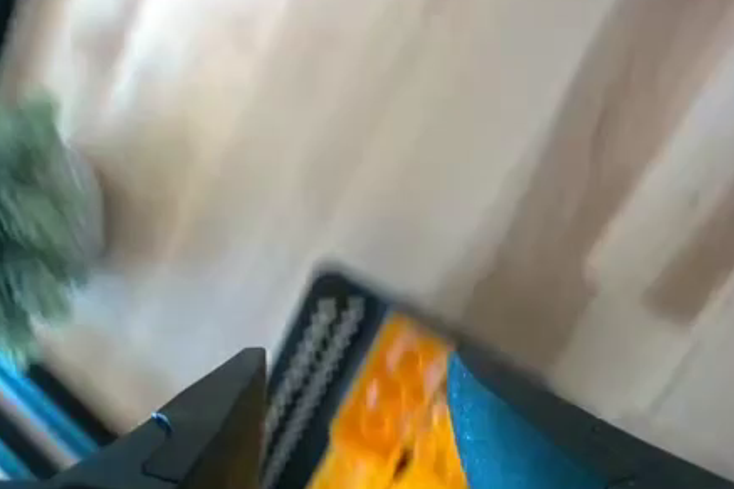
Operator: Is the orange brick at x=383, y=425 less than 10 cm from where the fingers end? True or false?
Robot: false
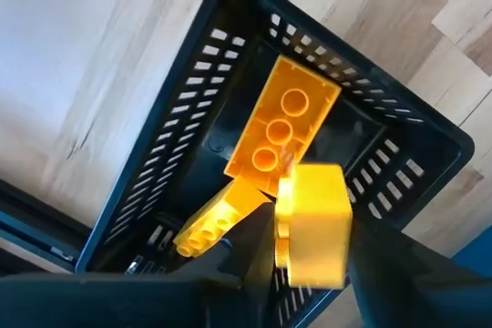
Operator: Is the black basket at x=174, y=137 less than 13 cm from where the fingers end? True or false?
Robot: true
